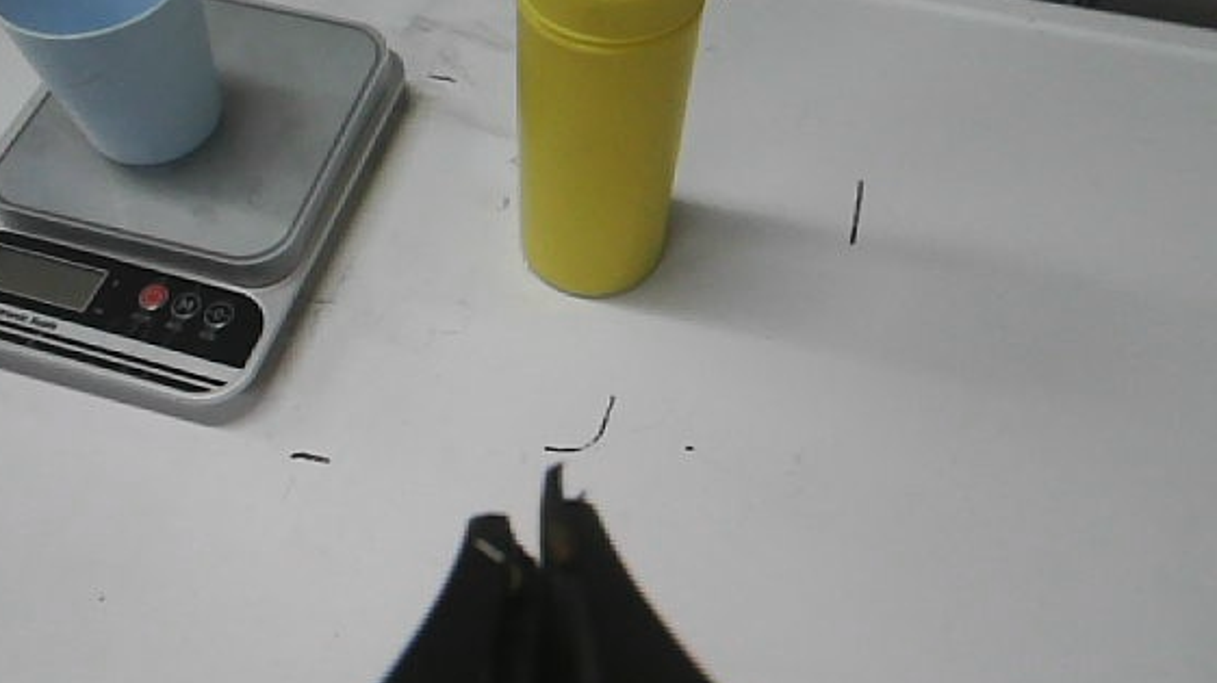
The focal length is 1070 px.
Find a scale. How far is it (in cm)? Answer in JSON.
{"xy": [139, 282], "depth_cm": 43.7}
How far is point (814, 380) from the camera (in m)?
0.43
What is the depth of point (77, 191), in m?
0.45
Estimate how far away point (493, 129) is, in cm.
51.3
